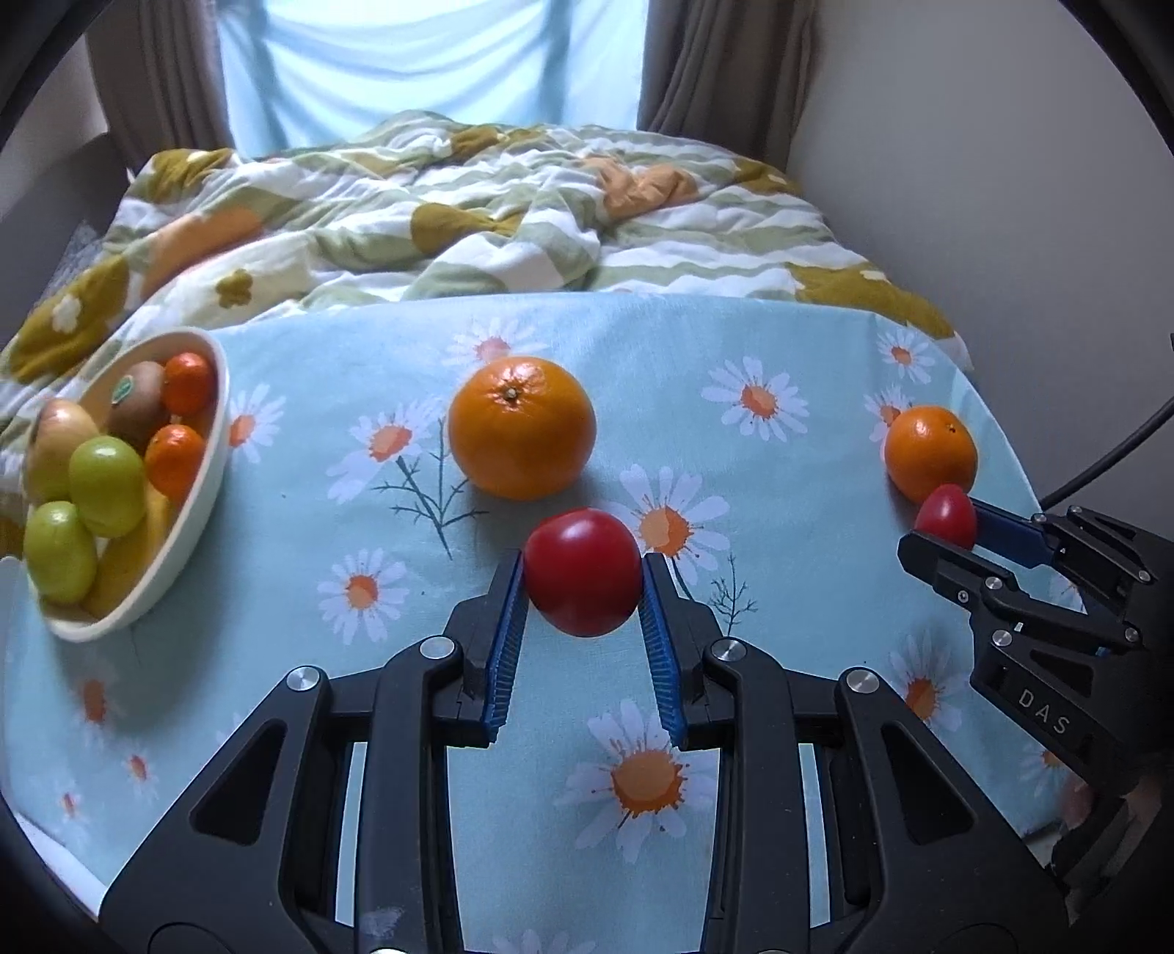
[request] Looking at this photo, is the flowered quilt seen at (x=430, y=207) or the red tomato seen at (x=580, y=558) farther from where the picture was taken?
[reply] flowered quilt
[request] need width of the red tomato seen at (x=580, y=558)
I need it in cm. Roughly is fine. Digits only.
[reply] 3
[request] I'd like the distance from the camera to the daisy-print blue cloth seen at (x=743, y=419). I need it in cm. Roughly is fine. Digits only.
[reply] 22
